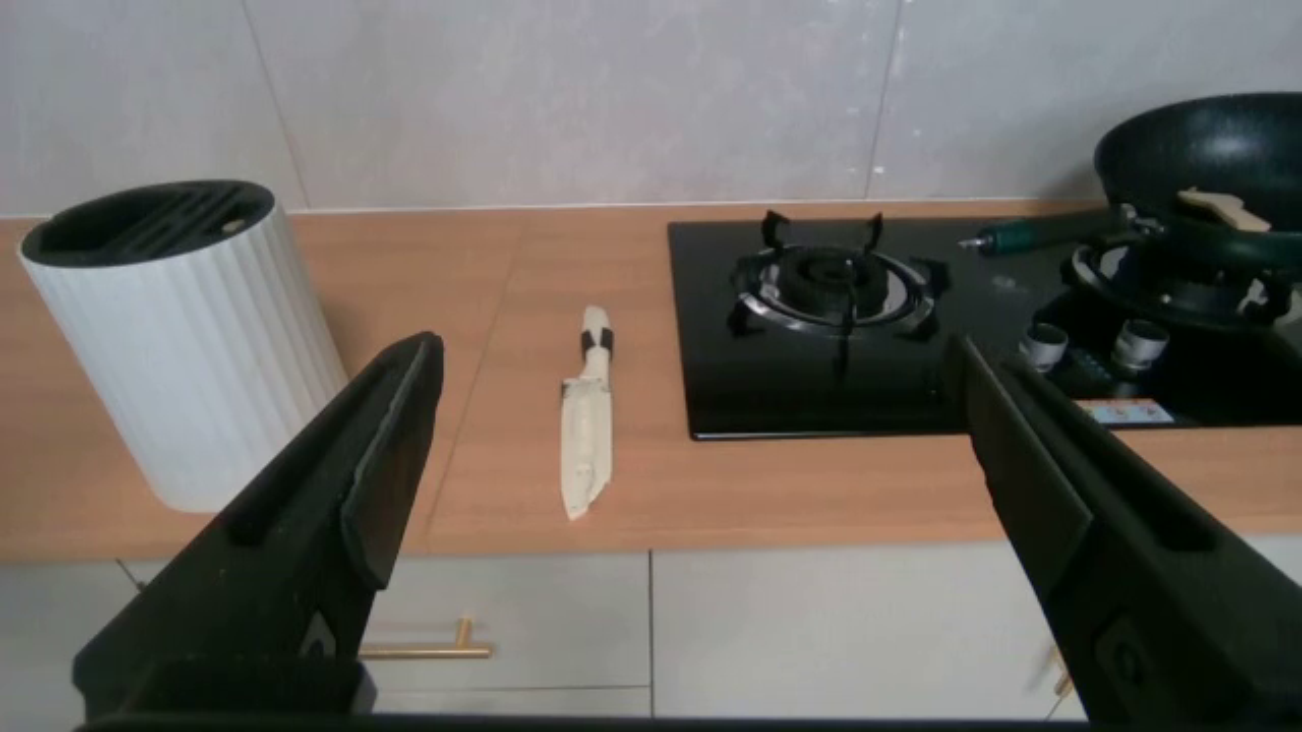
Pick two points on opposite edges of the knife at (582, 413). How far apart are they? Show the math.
Physical size ~ 3.9 cm
Endpoints: (562, 413), (610, 414)
Size in pixels = sqrt((610 - 562)**2 + (414 - 413)**2) = 48 px
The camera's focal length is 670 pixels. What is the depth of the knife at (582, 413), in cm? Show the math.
Depth = focal length * physical size / size in pixels = 670 * 3.9 / 48 = 54.4 cm
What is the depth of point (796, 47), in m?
0.778
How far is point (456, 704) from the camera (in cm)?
59.6
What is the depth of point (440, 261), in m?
0.776
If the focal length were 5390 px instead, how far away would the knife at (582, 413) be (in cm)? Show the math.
Depth = focal length * physical size / size in pixels = 5390 * 3.9 / 48 = 437.9 cm
